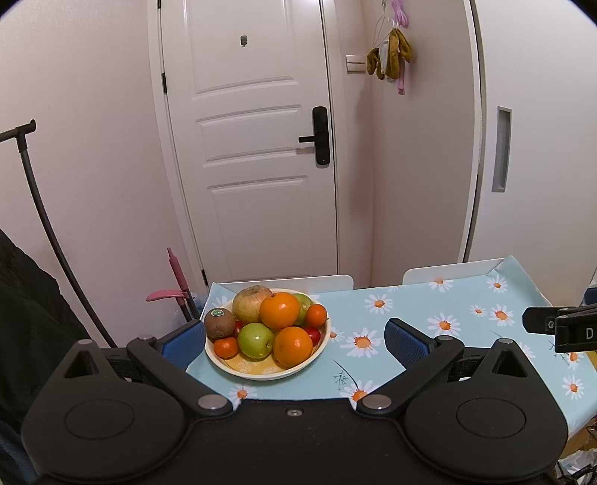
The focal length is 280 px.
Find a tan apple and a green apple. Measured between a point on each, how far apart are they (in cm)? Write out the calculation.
Tan apple: pixel (248, 300), depth: about 43.7 cm
Green apple: pixel (256, 340), depth: about 38.5 cm
Difference in the image plane: about 5.3 cm
Depth difference = 43.7 - 38.5 = 5.2 cm
Total distance = sqrt(difference in the image plane^2 + depth difference^2) = sqrt(5.3^2 + 5.2^2) = 7.4 cm
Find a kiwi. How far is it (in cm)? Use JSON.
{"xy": [219, 323], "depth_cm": 40.0}
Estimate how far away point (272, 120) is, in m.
1.159
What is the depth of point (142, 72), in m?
0.904
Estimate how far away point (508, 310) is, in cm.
42.5
